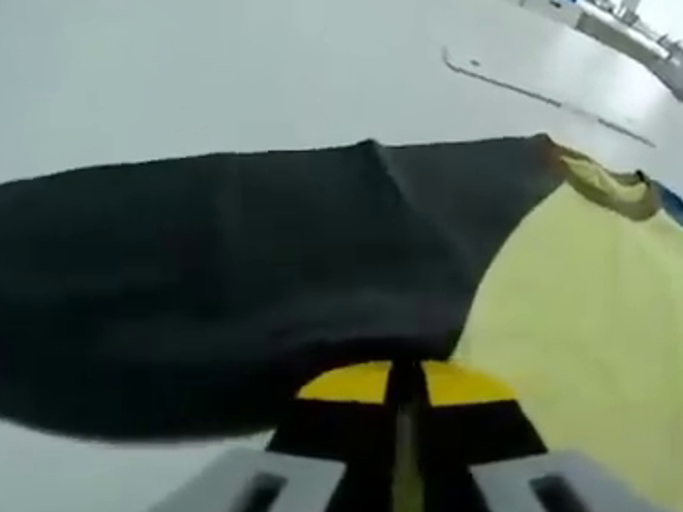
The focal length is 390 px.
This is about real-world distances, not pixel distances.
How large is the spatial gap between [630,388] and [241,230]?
7.35 inches

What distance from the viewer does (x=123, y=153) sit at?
17.3 cm

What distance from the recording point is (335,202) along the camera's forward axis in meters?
0.176

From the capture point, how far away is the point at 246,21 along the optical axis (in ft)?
0.991

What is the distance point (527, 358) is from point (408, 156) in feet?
0.420

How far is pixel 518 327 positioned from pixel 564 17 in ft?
8.338

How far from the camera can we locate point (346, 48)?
298 mm

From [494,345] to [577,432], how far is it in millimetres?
51

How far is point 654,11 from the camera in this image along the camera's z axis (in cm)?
326.2

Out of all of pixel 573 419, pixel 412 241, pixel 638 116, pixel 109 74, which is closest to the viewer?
pixel 573 419

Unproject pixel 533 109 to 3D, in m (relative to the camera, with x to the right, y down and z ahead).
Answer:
(0.176, -0.134, 0.308)

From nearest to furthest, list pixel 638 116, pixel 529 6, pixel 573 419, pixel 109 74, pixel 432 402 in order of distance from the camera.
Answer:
pixel 432 402 → pixel 573 419 → pixel 109 74 → pixel 638 116 → pixel 529 6

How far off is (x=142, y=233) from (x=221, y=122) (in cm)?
9.1

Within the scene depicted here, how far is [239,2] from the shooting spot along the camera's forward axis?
0.331m

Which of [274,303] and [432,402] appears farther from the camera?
[274,303]

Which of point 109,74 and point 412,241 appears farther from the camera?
point 109,74

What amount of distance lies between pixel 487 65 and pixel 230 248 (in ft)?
1.113

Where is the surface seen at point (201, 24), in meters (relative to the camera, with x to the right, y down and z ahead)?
(-0.133, -0.195, 0.282)

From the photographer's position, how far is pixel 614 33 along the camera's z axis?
1.945 m

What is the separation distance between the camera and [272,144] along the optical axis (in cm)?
19.9

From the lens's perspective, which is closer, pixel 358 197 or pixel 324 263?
pixel 324 263

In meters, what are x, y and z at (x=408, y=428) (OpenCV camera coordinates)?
(0.020, 0.057, 0.118)

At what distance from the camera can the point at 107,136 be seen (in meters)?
0.177
